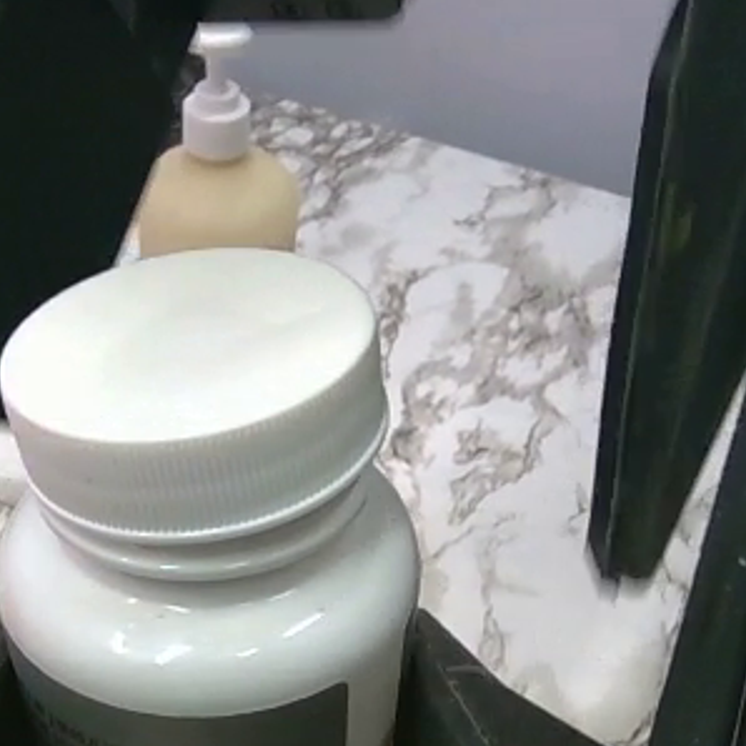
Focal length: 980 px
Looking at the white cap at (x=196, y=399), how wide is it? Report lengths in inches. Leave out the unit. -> 1.4
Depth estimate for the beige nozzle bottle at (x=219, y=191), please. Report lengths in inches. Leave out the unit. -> 17.5
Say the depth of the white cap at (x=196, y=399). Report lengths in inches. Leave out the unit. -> 3.5
